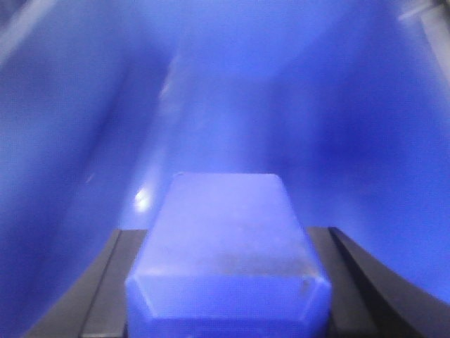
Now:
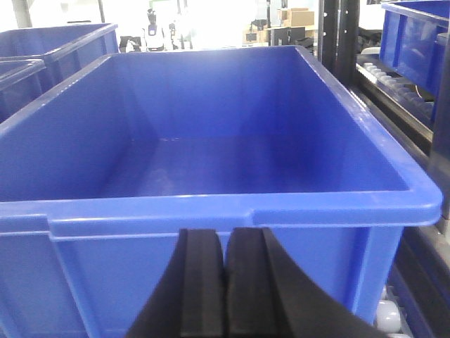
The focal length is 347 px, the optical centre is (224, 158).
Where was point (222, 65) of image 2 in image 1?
out of view
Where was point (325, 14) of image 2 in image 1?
out of view
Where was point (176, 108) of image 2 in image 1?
[197, 29]
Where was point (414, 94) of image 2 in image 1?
out of view
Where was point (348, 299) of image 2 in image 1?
out of view
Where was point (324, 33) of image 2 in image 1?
out of view
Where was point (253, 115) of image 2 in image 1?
[302, 56]
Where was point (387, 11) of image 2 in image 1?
out of view
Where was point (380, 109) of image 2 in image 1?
out of view
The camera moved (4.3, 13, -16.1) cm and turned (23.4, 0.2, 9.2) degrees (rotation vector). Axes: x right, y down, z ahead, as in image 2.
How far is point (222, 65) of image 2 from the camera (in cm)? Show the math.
Same point in image 1: out of view, so can't triangulate
Depth ≈ 62.3 cm
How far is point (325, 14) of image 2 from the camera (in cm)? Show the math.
Same point in image 1: out of view, so can't triangulate
Depth ≈ 87.6 cm
